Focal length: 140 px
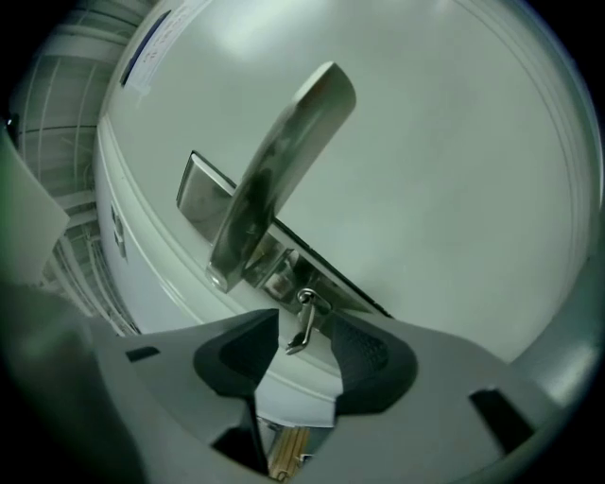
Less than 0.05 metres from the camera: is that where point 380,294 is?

no

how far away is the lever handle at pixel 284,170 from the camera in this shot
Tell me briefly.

Estimated at 0.048 metres.

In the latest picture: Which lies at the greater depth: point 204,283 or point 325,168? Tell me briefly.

Probably point 204,283.

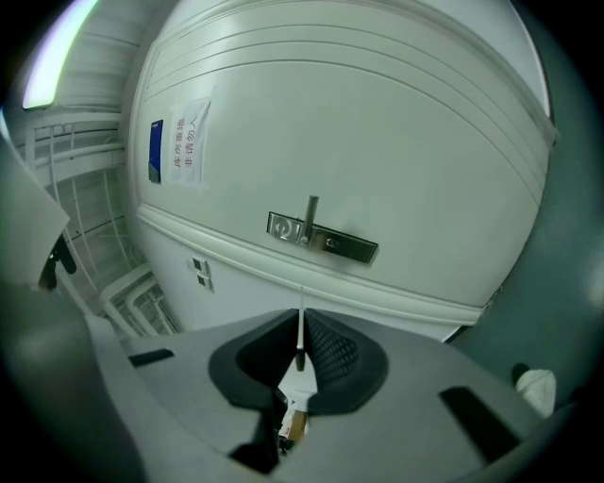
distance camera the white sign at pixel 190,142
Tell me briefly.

The depth is 0.361 metres.

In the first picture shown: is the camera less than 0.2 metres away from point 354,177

yes

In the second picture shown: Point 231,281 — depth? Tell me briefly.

I'd say 0.586 metres.

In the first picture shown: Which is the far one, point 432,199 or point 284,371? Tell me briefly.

It would be point 284,371.

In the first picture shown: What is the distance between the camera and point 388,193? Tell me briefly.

Point 388,193 sits about 0.092 metres away.

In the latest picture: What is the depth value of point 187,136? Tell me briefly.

Roughly 0.352 metres.

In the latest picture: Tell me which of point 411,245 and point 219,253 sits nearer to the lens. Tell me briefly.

Closer: point 411,245

